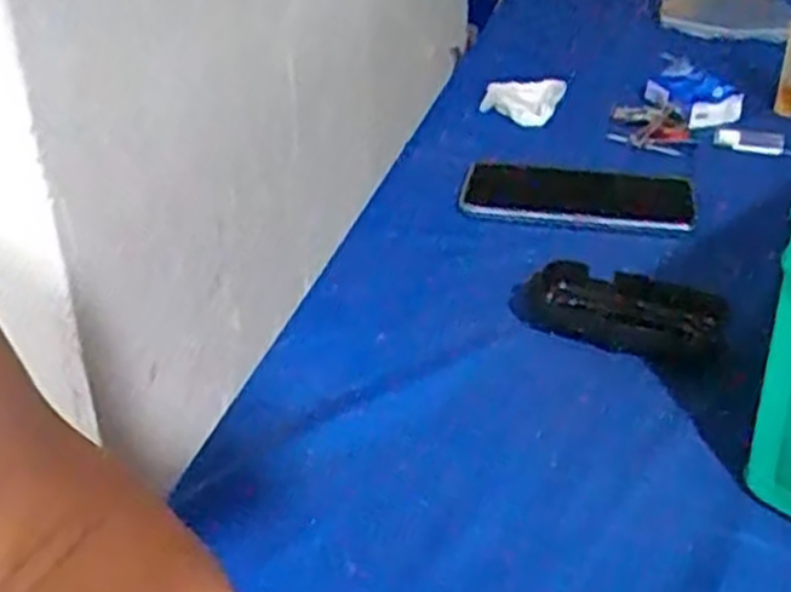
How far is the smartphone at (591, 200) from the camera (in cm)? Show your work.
Edges: (462, 187), (695, 206)
Real span parallel to the image plane: about 16.8 cm
Apparent span = sqrt((695 - 462)^2 + (206 - 187)^2) = 234 px
Focal length: about 970 px
Distance = focal length * real span / apparent span = 970 * 16.8 / 234 = 69.6 cm
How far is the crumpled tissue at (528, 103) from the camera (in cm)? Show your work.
Edges: (479, 103), (559, 103)
Real span parallel to the image plane: about 6.7 cm
Apparent span = 559 - 479 = 80 px
Distance = focal length * real span / apparent span = 970 * 6.7 / 80 = 81.2 cm
